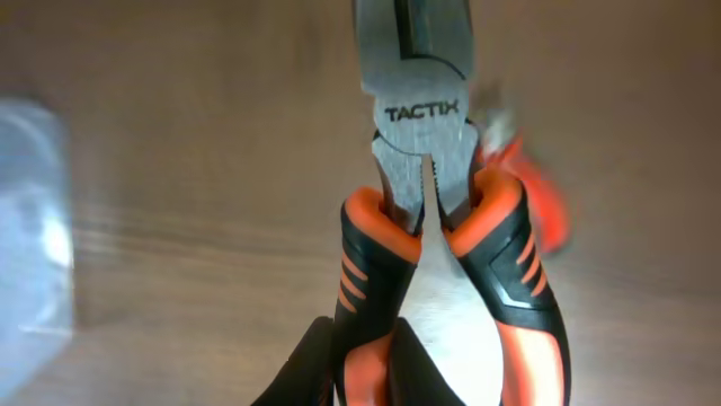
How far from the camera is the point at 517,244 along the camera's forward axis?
74mm

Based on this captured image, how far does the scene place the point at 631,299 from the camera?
25.3cm

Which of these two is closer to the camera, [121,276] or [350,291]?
[350,291]

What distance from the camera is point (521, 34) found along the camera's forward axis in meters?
0.21

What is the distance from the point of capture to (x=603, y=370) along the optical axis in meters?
0.27

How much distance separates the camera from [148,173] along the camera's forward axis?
23.1 centimetres

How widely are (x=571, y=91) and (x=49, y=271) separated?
0.36 meters

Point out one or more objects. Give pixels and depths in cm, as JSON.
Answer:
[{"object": "pliers", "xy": [454, 162], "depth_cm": 7.8}]

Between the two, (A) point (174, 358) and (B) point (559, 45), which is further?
(A) point (174, 358)

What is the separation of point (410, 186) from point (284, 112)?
16.0 cm

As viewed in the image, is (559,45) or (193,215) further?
(193,215)

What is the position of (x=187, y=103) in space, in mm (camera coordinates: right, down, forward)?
(-102, -59, 219)

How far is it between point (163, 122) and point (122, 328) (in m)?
0.15

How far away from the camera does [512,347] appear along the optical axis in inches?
3.14

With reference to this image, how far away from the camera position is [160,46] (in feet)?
0.69

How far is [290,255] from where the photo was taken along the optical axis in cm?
24.5

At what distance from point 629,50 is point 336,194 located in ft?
0.63

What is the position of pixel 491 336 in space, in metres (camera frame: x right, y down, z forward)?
(0.097, 0.097, 0.262)
